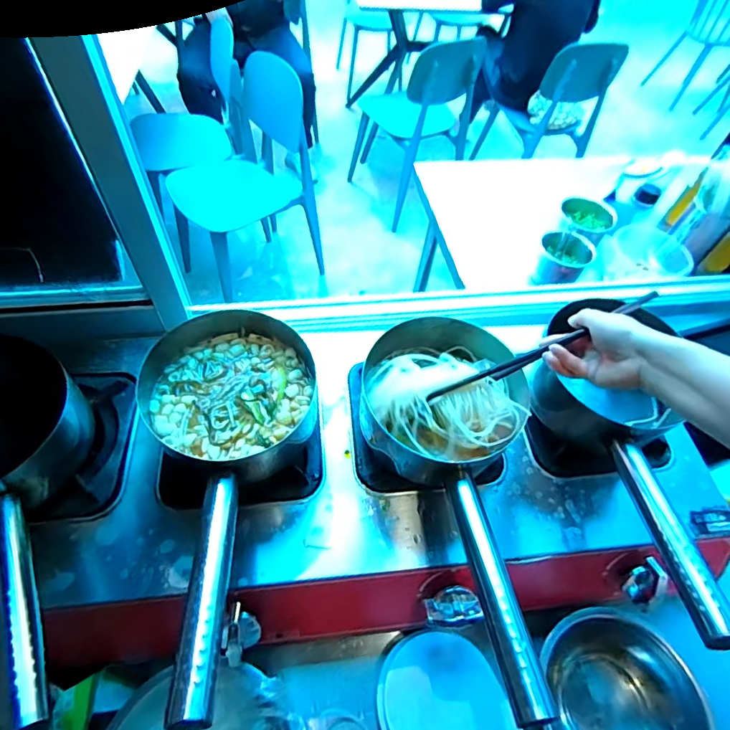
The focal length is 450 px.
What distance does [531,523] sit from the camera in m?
0.527

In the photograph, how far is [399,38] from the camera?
2365mm

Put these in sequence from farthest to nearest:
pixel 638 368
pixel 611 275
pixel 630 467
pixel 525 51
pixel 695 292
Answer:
pixel 525 51 > pixel 611 275 > pixel 695 292 > pixel 630 467 > pixel 638 368

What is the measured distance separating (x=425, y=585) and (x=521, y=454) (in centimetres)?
19.9

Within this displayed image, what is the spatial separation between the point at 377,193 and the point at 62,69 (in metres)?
2.050

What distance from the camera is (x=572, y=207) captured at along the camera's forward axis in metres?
1.071

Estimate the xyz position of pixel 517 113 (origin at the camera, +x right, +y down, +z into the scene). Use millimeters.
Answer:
(726, -1198, 2121)

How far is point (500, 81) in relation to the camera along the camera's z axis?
6.813ft

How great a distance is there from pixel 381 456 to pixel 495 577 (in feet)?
0.596

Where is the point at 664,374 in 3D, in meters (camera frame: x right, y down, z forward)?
(0.250, 0.008, 0.371)

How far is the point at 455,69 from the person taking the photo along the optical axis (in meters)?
1.726

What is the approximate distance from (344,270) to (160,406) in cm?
149.7

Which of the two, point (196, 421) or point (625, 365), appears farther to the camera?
point (196, 421)

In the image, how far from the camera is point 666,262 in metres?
1.013

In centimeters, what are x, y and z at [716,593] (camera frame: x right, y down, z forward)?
(28.7, 18.7, 36.4)

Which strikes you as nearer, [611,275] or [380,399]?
[380,399]

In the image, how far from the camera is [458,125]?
2114 millimetres

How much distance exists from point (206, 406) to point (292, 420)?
3.79 inches

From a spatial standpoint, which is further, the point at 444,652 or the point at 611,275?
the point at 611,275

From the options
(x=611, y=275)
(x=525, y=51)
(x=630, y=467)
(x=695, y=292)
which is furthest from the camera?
(x=525, y=51)

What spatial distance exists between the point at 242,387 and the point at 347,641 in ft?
1.074

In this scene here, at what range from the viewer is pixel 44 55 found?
1.314ft

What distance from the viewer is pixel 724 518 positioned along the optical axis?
1.742 ft
